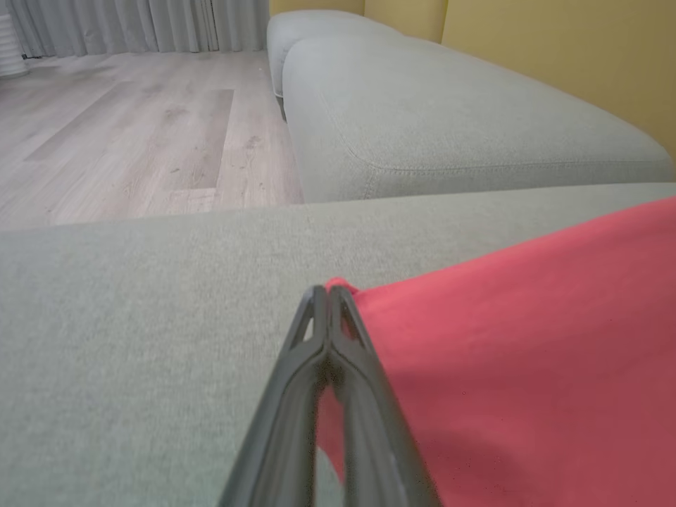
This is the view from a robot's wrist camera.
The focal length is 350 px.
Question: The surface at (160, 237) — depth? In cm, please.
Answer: 25.4cm

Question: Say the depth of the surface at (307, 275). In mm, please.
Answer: 211mm

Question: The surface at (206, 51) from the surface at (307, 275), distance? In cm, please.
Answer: 341.8cm

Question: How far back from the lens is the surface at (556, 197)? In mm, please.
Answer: 323mm

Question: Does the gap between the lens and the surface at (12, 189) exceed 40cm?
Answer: yep

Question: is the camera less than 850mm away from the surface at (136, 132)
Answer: nope

